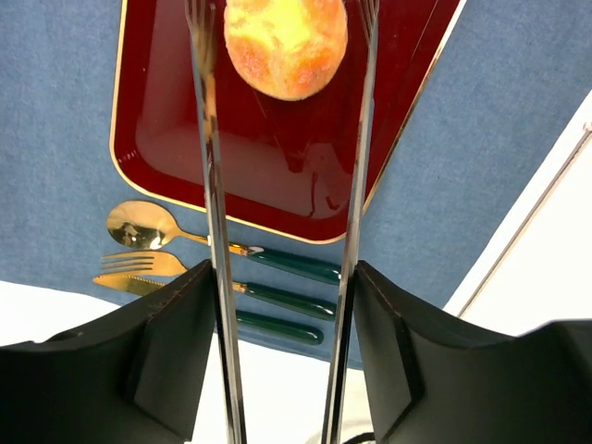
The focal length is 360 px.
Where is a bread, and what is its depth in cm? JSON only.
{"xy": [287, 45], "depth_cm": 18.0}
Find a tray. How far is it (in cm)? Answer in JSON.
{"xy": [289, 152], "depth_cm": 23.9}
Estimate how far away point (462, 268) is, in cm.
28.8
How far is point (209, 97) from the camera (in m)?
0.222
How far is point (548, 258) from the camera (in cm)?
28.3
